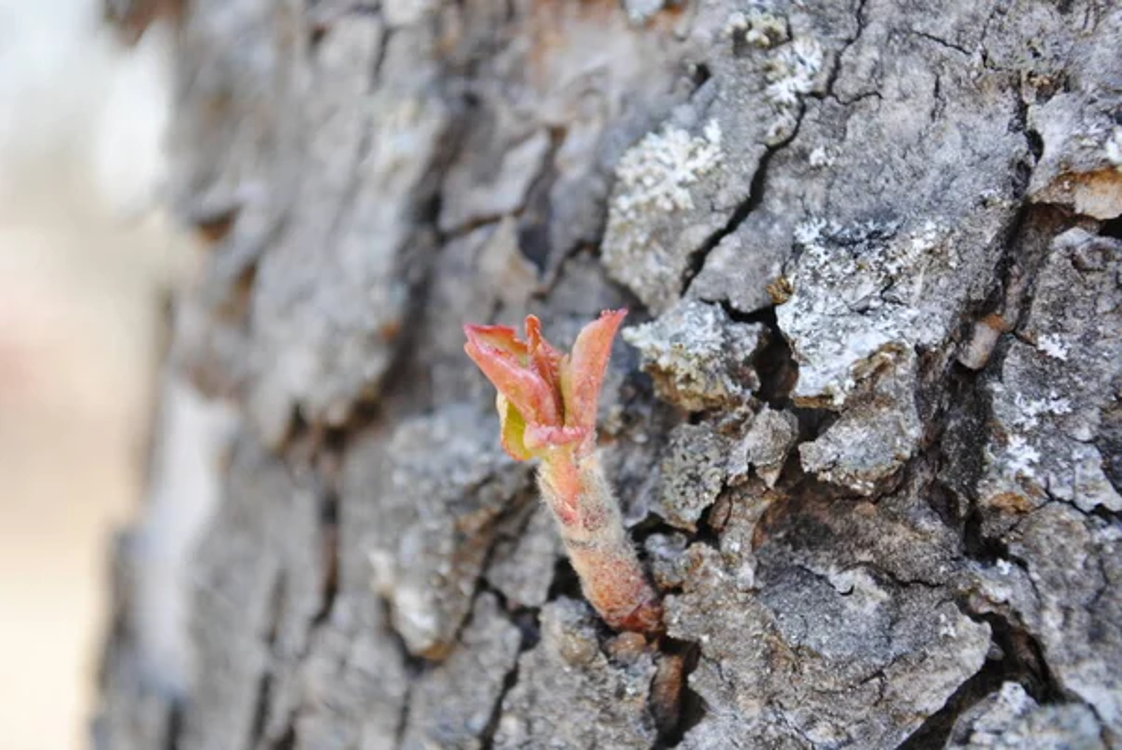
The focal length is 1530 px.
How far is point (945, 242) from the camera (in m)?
0.126
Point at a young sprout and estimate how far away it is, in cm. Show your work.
Location: (569, 453)
Edges: (528, 318), (632, 629)
Span in pixels = √((632 − 528)² + (629 − 318)²) = 328 px
Real span ≈ 2.6 cm
Distance from the camera = focal length × real span / span in pixels = 1530 × 2.6 / 328 = 12.1 cm
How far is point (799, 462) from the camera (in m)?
0.131
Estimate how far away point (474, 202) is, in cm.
15.8
